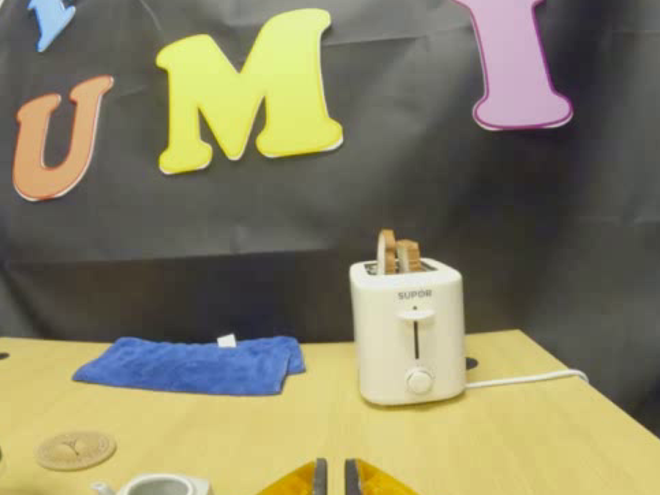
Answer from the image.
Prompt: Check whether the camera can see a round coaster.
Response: Yes

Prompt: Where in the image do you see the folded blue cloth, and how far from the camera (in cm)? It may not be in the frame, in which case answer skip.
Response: <196, 365>, 65.2cm

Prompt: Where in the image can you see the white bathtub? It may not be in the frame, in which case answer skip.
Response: skip

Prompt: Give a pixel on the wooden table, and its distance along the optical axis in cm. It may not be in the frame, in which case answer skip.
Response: <558, 479>, 30.8cm

